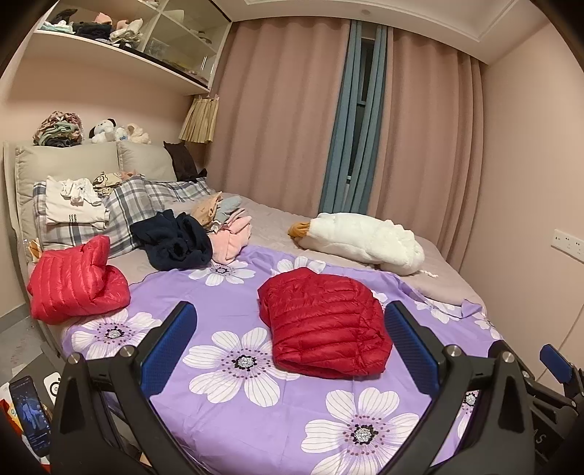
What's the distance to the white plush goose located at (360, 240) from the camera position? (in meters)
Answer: 0.869
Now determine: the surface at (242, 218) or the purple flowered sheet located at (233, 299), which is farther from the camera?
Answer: surface at (242, 218)
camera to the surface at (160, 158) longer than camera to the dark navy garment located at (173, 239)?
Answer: Yes.
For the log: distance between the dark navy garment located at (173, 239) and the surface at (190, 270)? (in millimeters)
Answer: 125
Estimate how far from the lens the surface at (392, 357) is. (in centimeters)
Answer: 46.2
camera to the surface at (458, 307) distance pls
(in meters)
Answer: 0.693
